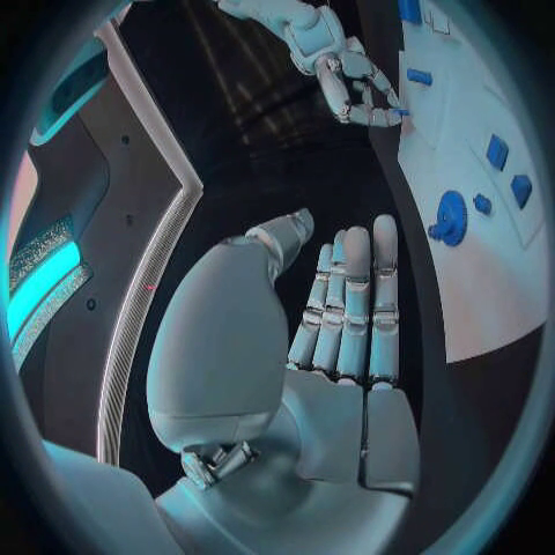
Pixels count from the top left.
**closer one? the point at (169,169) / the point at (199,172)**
The point at (169,169)

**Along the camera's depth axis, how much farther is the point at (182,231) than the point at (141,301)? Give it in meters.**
About 0.28 metres

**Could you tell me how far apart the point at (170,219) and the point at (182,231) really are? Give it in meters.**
About 0.16 metres

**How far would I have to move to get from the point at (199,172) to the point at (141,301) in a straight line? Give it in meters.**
About 1.26 metres

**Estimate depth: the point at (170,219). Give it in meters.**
About 1.31 metres

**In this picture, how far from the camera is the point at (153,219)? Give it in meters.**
About 1.19 metres

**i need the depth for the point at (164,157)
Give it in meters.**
About 1.20 metres

